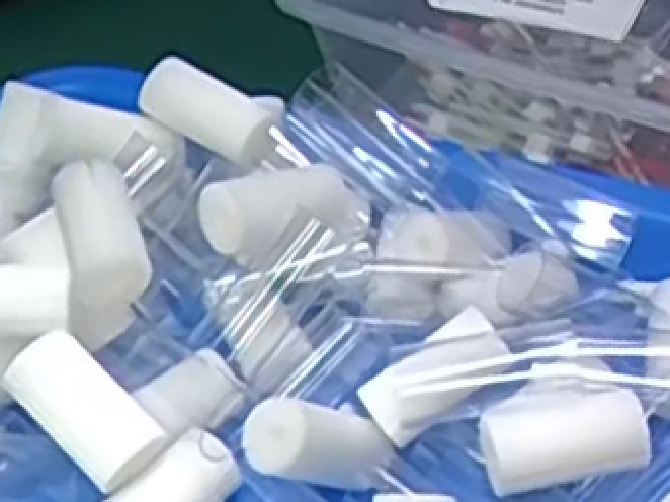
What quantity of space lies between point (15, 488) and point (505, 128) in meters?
0.213

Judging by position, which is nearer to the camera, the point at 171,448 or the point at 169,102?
the point at 171,448

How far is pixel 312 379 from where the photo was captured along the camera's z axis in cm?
36.6

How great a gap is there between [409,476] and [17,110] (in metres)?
0.172

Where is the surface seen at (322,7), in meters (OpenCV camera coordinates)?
(-0.004, -0.083, 0.423)

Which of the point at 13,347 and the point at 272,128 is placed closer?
the point at 13,347

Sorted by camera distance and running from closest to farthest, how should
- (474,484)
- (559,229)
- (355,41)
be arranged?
(474,484) → (559,229) → (355,41)

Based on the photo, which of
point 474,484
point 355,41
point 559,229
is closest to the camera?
point 474,484

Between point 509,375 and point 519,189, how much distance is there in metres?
0.074

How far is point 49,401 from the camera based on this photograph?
33.1 centimetres

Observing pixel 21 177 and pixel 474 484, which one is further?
pixel 21 177

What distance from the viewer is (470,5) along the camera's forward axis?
42.1 centimetres

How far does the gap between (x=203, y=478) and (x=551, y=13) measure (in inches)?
7.79

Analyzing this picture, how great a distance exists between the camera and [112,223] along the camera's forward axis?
34.1cm

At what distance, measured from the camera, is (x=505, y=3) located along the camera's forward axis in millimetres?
422

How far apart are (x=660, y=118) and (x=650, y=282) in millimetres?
51

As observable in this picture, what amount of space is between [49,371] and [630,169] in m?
0.209

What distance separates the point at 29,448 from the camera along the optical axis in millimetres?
333

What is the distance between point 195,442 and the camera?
32.7 centimetres

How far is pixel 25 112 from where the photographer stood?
1.306ft

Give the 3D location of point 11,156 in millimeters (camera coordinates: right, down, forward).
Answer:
(-99, -29, 396)

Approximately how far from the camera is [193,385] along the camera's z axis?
338 millimetres

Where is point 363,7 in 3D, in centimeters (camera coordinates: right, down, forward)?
(1.0, -8.4, 42.4)
